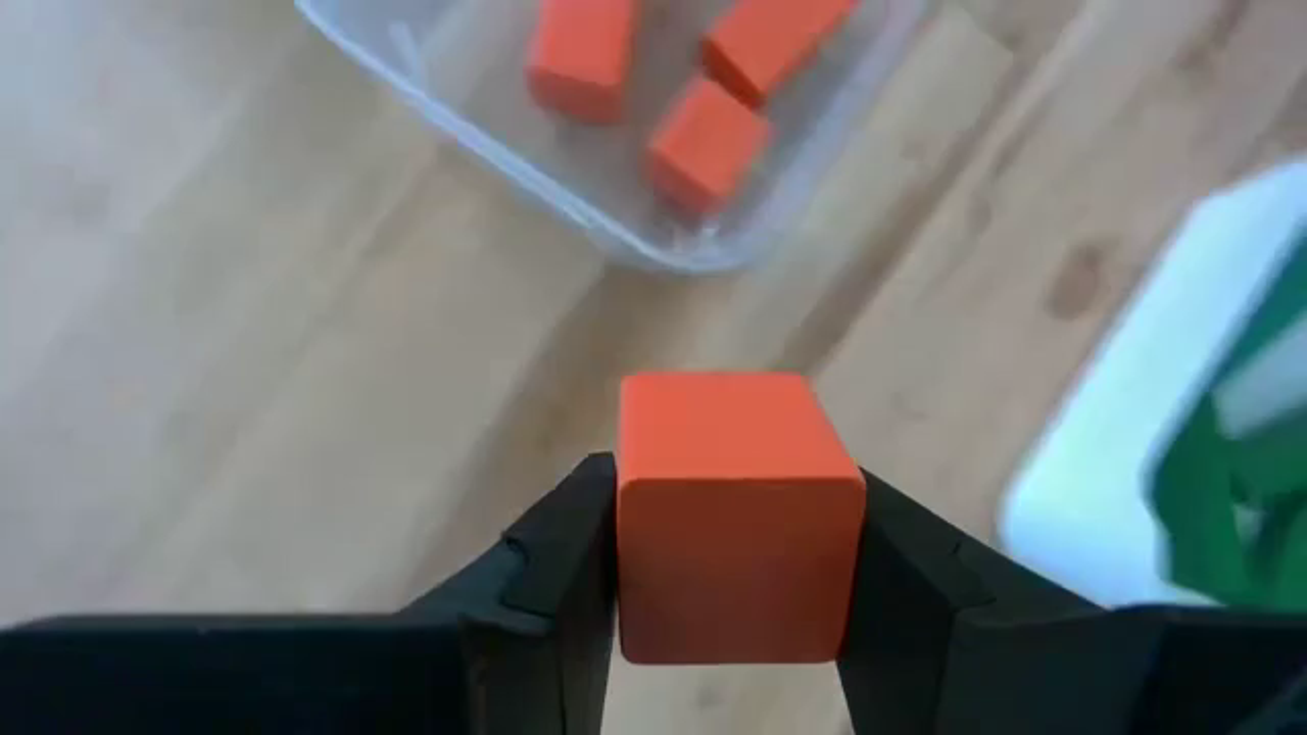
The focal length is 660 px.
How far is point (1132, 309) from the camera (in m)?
0.254
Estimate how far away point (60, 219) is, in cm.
22.2
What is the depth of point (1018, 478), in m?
0.253
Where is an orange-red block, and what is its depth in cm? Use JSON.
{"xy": [734, 540], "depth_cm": 8.1}
